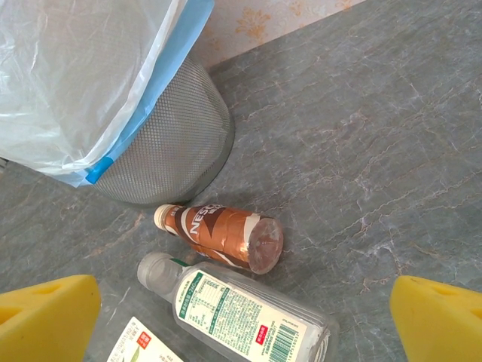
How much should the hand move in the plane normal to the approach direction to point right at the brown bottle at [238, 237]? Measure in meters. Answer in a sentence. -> To line the gripper up with the brown bottle at [238, 237] in its own frame, it should move 0.005 m left and 0.087 m down.
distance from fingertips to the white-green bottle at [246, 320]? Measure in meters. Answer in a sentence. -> Measured at the fingertips, my distance to the white-green bottle at [246, 320] is 0.145 m.
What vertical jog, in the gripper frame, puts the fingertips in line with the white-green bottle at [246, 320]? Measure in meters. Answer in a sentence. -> The TCP, moving up or down in gripper coordinates to center on the white-green bottle at [246, 320], needs to go 0.119 m down.
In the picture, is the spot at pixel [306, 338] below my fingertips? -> Yes.
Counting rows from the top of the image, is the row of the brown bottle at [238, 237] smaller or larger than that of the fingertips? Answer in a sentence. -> The row number is smaller for the brown bottle at [238, 237].
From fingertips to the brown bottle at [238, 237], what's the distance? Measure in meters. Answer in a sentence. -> Right now, the brown bottle at [238, 237] is 0.165 m from the gripper tips.
